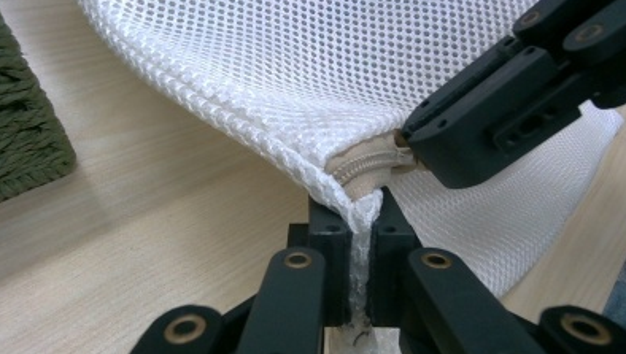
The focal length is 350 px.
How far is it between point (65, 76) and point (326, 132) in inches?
7.03

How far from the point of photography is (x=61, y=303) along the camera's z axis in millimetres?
129

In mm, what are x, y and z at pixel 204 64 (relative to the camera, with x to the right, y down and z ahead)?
(-39, -40, 124)

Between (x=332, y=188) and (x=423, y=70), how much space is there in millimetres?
86

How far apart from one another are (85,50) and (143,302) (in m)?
0.161

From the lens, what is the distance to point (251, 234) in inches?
6.57

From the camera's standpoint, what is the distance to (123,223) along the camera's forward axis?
154mm

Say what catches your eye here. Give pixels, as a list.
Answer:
- mesh bag [299,70]

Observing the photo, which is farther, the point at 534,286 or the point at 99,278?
the point at 534,286

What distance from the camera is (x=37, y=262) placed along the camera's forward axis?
13.5 centimetres

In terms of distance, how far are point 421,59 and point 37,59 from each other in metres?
0.207

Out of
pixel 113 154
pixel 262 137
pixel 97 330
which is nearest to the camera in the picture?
pixel 262 137

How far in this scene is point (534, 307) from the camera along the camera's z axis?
185 millimetres

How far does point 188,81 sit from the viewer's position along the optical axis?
4.36 inches

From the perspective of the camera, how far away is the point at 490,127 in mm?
73

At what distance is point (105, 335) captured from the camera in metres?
0.127

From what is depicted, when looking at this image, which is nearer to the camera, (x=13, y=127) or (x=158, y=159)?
(x=13, y=127)

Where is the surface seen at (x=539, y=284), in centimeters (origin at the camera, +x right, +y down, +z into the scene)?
(13.0, 6.2, 19.4)
